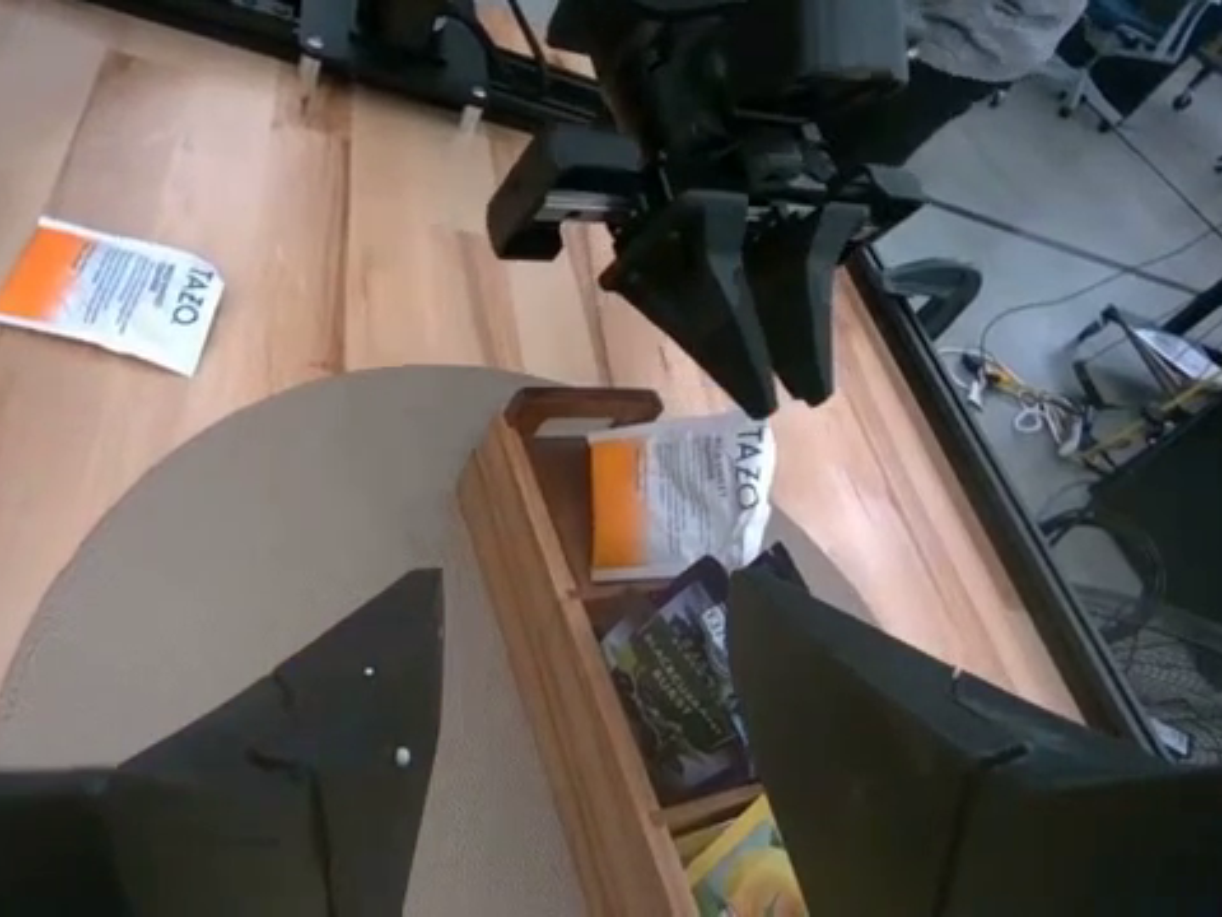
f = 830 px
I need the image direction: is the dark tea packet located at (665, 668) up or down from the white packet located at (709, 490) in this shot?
Down.

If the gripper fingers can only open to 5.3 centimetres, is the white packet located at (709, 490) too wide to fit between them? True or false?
True.

